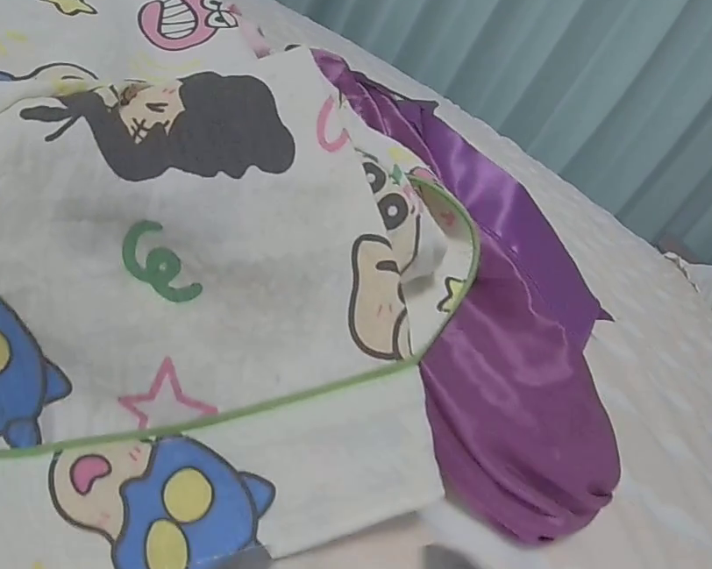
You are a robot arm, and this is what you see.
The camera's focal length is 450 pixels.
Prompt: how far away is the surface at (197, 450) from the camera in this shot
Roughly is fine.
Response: 10cm

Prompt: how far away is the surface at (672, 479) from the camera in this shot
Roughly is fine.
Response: 23cm

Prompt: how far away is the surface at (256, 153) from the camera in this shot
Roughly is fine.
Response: 11cm

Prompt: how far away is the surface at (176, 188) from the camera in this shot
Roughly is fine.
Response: 10cm

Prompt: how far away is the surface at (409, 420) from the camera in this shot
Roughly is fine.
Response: 12cm

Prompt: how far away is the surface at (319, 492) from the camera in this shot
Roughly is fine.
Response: 11cm

